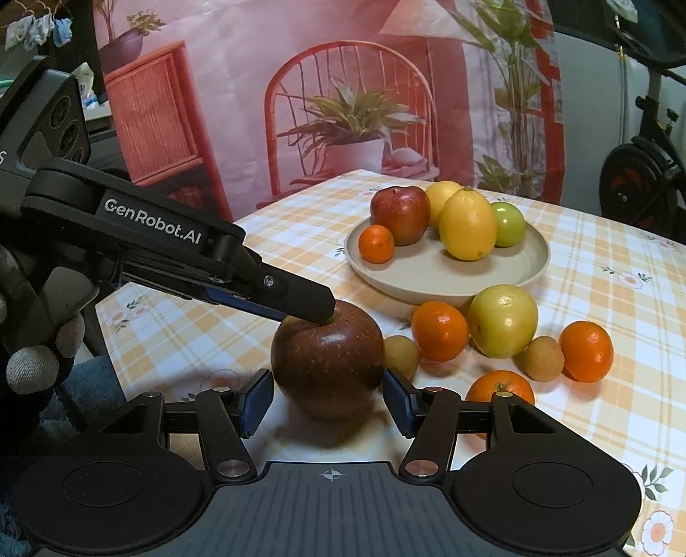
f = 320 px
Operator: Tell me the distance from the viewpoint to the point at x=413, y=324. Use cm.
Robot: 20
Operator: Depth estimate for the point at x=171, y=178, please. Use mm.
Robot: 625
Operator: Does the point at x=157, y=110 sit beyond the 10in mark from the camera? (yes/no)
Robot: yes
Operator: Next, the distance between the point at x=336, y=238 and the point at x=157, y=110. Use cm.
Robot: 53
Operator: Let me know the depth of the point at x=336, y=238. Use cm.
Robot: 38
